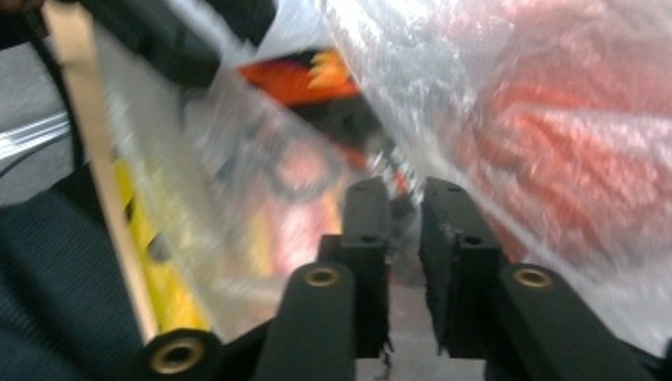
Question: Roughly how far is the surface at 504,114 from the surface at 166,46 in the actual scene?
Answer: 5.0 inches

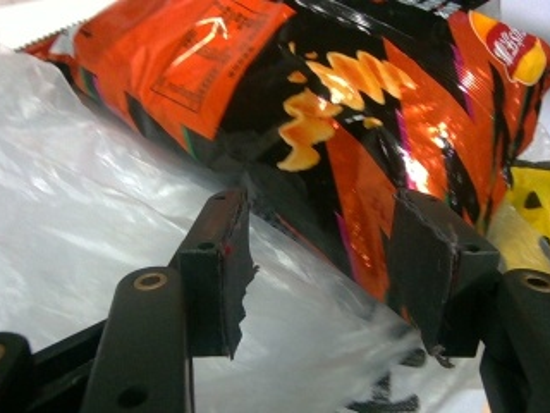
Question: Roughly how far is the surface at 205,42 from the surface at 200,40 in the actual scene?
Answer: 0.1 inches

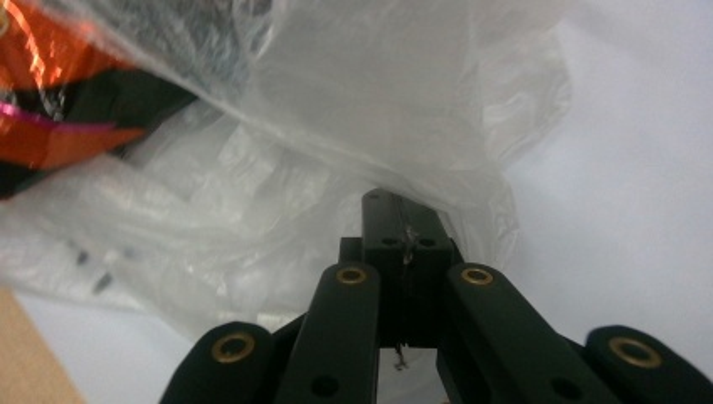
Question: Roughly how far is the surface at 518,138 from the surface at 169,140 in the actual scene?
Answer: 5.1 inches

